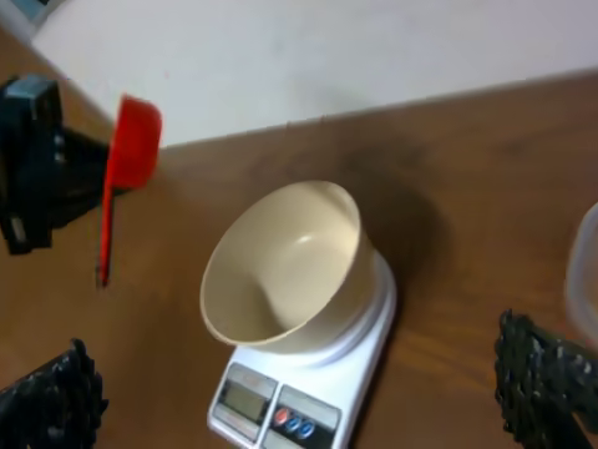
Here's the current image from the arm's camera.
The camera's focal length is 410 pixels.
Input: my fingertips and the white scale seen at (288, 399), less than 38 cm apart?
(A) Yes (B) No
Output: (A)
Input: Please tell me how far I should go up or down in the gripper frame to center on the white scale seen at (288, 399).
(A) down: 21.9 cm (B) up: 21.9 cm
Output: (A)
